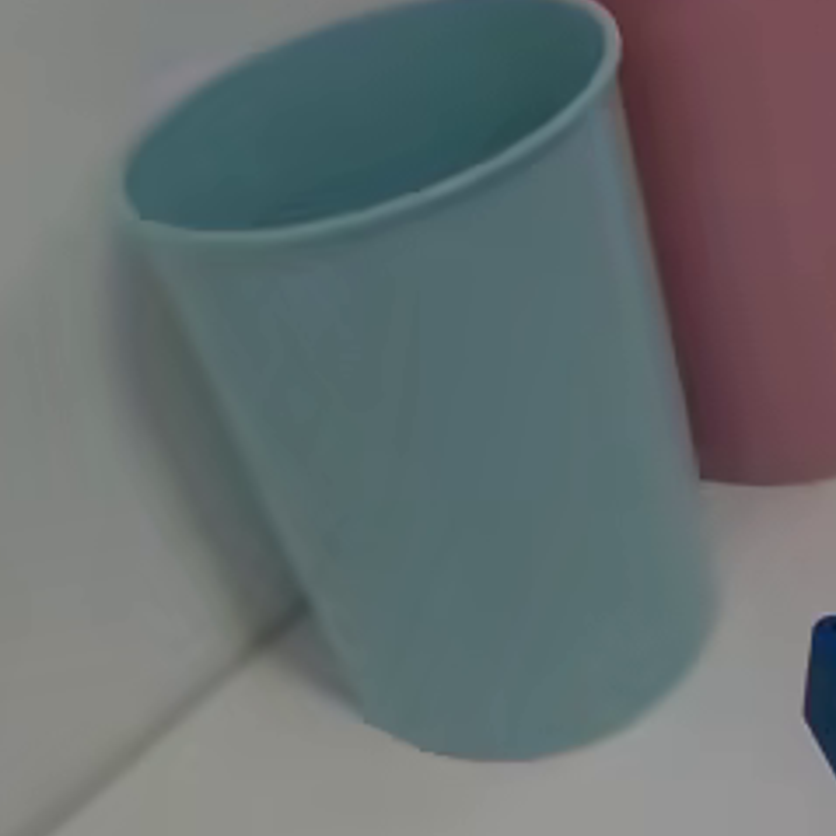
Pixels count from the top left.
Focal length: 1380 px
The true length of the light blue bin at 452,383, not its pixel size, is 27 cm.
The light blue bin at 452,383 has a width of 15 cm.
